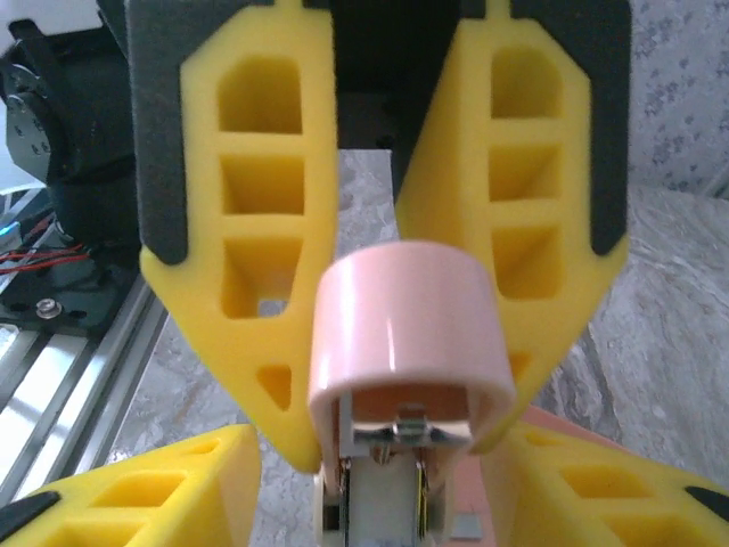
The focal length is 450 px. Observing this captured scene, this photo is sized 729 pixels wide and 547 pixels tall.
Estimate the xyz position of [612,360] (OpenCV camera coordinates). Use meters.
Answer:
(0.199, 0.070, 0.357)

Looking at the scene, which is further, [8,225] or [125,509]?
[8,225]

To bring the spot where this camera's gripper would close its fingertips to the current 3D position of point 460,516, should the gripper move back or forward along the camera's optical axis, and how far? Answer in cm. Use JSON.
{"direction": "forward", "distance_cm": 14.9}

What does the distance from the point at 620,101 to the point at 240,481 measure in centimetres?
8.8

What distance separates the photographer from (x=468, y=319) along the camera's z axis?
43mm

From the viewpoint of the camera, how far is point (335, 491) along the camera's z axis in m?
0.069

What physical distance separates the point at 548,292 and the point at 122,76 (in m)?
0.286

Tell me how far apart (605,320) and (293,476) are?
0.981 ft

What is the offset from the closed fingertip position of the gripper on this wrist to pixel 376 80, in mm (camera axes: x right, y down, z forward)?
(1, -79, 6)

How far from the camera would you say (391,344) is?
0.041 meters

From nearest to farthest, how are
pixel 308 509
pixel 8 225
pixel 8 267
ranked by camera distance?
pixel 308 509
pixel 8 267
pixel 8 225

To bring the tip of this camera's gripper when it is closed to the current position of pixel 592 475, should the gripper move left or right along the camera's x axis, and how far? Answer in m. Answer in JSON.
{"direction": "right", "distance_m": 0.036}

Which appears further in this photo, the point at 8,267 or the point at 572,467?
the point at 8,267

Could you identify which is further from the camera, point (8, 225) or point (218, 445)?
point (8, 225)

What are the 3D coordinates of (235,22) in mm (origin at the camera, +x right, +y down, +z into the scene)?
(-17, -32, 57)

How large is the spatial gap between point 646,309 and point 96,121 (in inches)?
18.20

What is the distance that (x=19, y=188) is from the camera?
0.365m

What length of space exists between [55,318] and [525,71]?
1.040 ft

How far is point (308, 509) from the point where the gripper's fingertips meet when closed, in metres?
0.173

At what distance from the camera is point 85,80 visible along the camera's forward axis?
0.247 meters

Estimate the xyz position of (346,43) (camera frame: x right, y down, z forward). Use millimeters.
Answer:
(-4, -46, 88)

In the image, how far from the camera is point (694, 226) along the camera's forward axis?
1.798 feet

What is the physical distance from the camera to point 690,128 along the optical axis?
2.024 feet

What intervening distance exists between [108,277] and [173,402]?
0.112m

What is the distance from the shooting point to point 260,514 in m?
0.231

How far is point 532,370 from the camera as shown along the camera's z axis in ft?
0.209

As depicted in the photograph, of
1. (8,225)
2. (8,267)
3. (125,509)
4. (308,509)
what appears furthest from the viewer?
(8,225)
